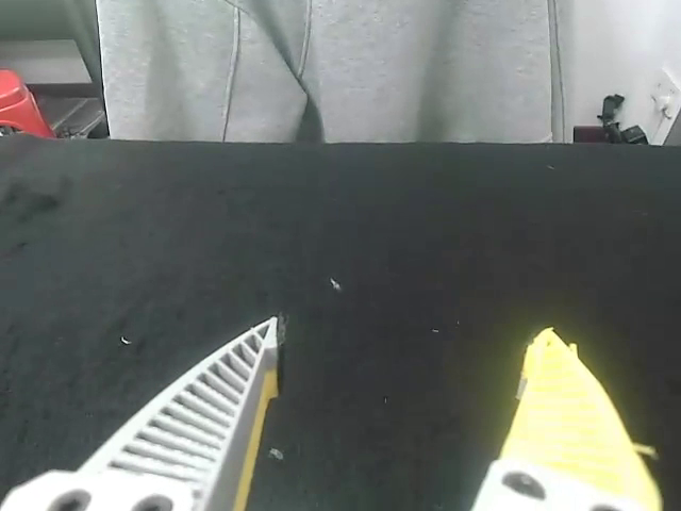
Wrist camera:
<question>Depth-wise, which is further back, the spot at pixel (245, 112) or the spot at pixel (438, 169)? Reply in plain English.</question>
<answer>The farther one is the spot at pixel (245, 112).</answer>
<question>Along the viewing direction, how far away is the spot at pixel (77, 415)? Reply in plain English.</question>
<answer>Approximately 276 millimetres.</answer>
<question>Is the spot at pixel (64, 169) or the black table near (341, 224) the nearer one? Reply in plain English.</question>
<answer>The black table near (341, 224).</answer>
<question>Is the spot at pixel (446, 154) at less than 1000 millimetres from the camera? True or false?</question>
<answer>true</answer>
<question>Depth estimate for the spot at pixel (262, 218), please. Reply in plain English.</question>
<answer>The depth is 397 millimetres.</answer>
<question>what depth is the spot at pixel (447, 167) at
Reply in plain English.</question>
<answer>I'd estimate 430 millimetres.</answer>
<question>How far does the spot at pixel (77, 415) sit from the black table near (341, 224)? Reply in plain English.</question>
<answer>Around 219 millimetres.</answer>
